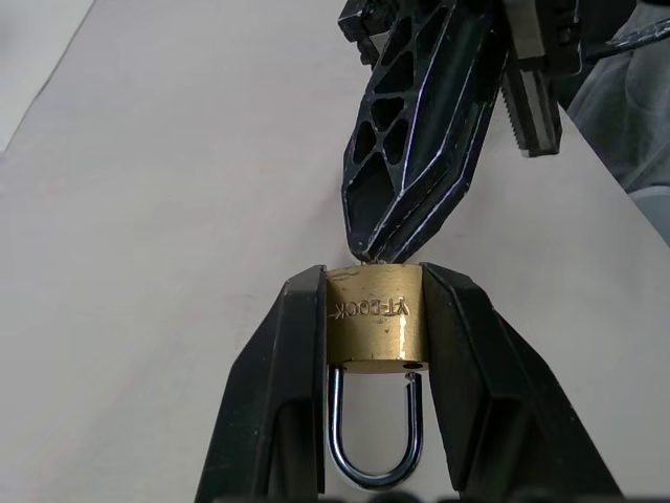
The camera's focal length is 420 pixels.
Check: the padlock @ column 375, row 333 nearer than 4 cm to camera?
no
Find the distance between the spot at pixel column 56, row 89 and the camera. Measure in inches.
Approximately 12.5 in.
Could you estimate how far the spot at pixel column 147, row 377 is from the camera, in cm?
The camera is 17.1 cm from the spot at pixel column 147, row 377.
